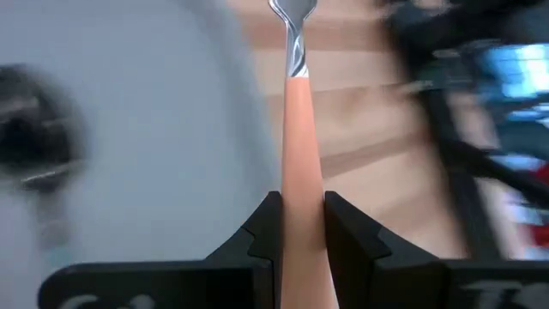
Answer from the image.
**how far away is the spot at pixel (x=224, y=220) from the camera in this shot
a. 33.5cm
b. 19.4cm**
b

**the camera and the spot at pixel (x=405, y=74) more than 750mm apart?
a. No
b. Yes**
a

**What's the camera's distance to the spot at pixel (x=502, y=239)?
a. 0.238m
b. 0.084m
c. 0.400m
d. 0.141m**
c

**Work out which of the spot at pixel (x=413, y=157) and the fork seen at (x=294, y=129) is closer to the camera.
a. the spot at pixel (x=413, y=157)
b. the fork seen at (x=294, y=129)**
b

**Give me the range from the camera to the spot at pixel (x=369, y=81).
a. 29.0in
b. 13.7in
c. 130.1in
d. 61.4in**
b

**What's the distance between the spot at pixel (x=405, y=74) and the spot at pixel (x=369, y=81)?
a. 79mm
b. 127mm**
a

